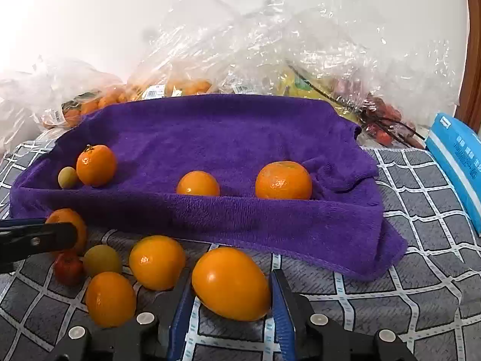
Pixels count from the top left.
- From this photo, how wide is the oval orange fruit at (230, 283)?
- 42 millimeters
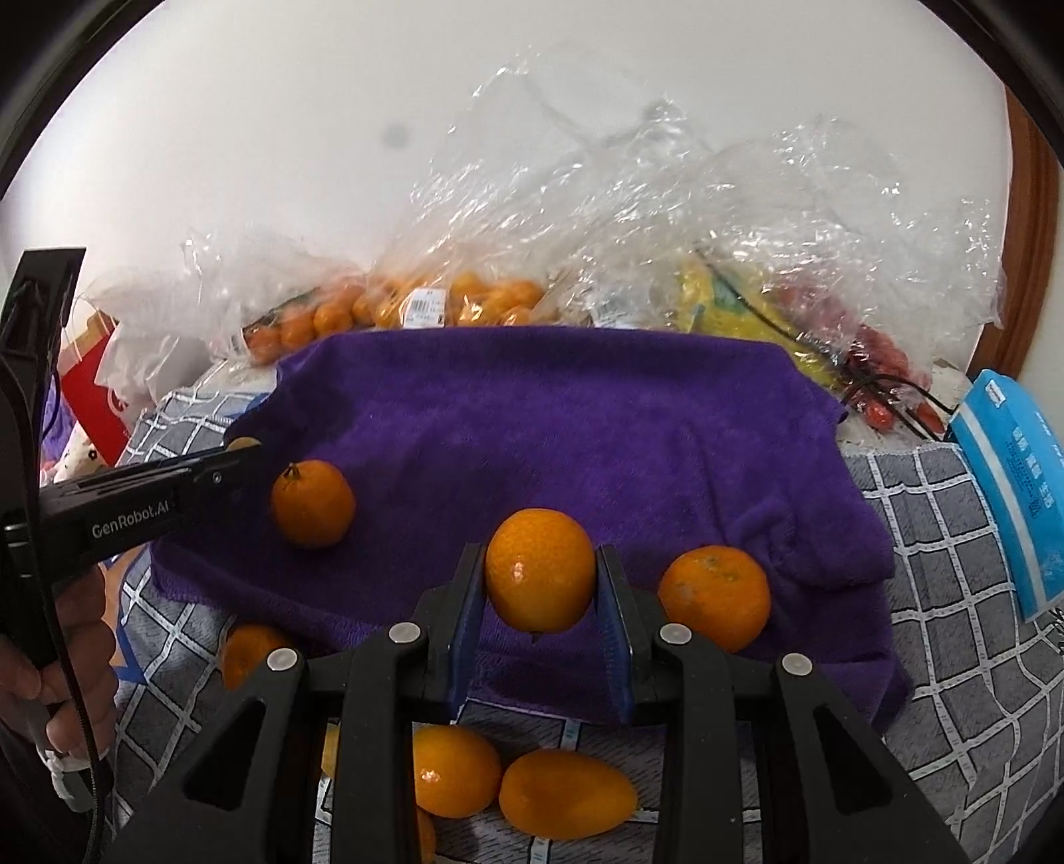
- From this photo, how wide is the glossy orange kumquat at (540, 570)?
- 30 millimeters
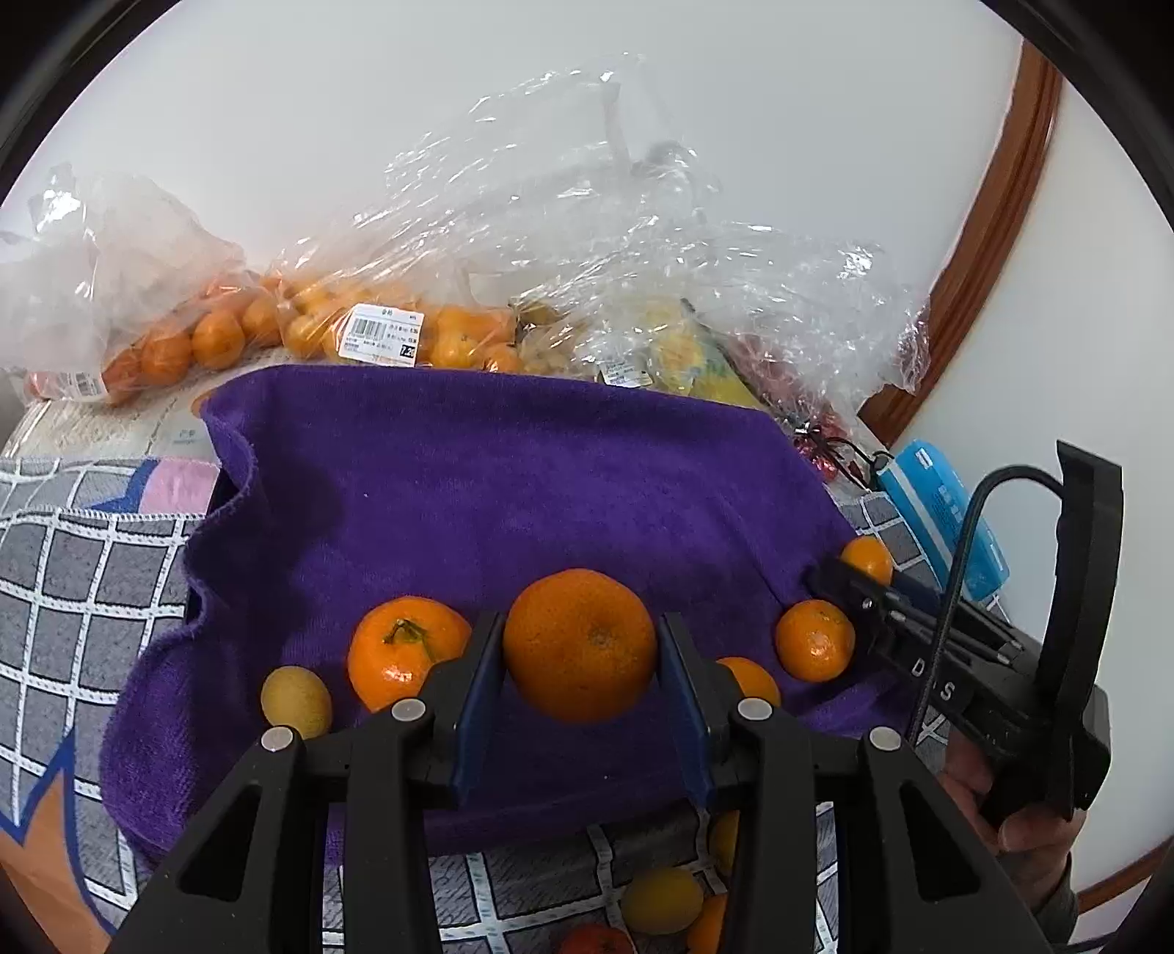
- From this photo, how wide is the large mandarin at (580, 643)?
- 37 millimeters
